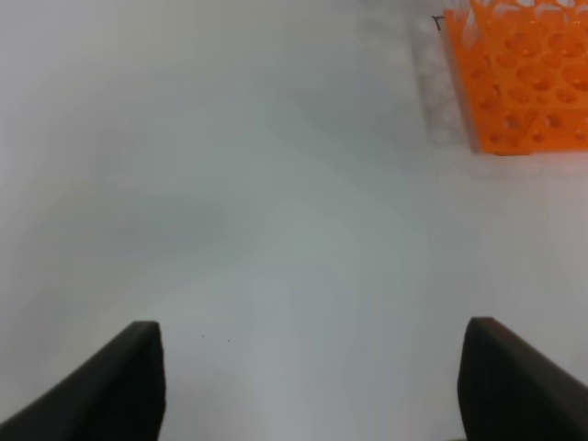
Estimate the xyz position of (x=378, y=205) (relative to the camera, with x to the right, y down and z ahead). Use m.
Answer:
(0.065, -0.009, 0.420)

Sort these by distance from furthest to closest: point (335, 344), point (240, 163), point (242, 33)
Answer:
point (242, 33)
point (240, 163)
point (335, 344)

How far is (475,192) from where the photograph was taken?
16.82 inches

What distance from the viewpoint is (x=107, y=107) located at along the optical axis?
470 millimetres

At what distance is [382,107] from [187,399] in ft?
0.91

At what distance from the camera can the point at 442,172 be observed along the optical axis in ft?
1.43

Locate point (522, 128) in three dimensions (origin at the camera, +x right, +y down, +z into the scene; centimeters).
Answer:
(17.5, -6.8, 43.1)

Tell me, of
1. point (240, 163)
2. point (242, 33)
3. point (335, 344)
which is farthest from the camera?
point (242, 33)

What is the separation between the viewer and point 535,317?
0.38 metres

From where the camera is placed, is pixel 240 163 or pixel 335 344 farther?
pixel 240 163

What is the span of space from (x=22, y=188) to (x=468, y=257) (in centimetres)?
33.3

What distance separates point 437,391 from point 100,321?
0.22 metres

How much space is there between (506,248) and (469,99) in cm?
13.9

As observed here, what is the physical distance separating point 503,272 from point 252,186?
7.54 inches

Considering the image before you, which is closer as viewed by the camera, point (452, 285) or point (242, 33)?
point (452, 285)

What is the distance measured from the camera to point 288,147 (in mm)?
449

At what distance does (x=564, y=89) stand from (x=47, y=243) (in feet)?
1.32

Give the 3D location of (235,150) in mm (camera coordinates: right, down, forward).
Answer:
(-46, -54, 447)

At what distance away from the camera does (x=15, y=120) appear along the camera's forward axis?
0.46 meters

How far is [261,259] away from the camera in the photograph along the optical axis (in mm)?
395

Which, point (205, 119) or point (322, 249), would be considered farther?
point (205, 119)

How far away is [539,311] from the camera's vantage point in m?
0.38

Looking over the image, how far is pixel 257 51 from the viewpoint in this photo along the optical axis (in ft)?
1.66
